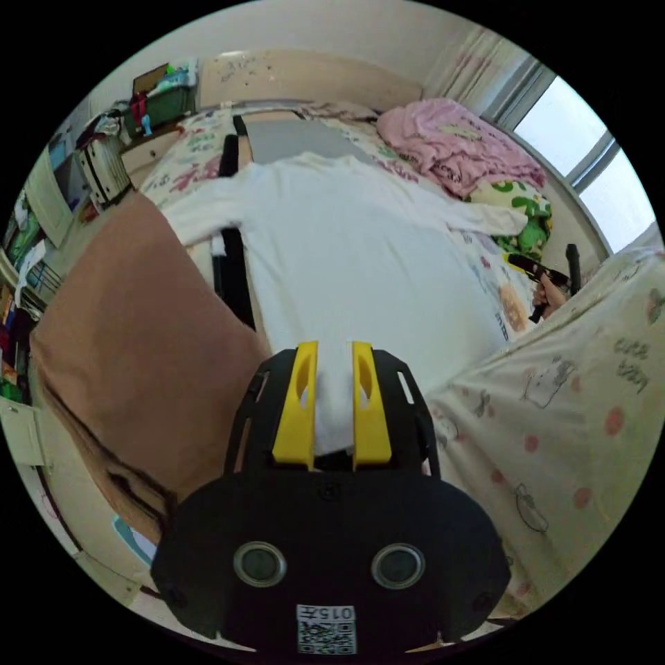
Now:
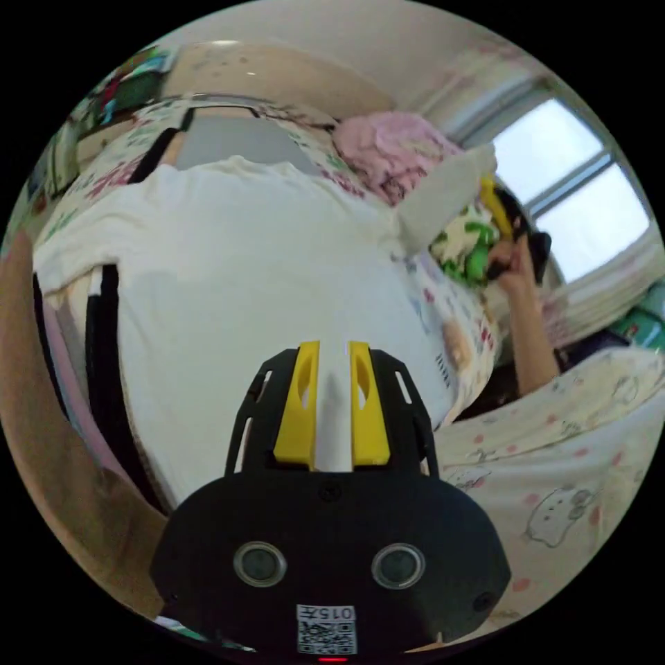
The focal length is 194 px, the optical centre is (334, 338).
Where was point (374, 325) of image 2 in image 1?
[442, 281]
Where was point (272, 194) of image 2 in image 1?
[346, 183]
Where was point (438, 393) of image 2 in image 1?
[498, 344]
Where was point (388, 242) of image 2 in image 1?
[445, 219]
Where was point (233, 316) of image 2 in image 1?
[342, 267]
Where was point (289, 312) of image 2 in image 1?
[380, 267]
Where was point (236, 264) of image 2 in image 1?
[336, 234]
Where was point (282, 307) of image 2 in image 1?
[375, 263]
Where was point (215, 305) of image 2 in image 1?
[327, 260]
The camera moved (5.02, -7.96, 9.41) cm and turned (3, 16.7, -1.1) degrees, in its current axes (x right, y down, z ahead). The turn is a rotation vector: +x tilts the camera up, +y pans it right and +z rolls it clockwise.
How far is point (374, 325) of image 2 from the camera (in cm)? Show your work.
In image 1: (442, 281)
Lens distortion: too large to triangulate
Depth: about 35.8 cm
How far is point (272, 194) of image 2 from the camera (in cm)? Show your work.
In image 1: (346, 183)
Lens distortion: too large to triangulate
Depth: about 34.3 cm
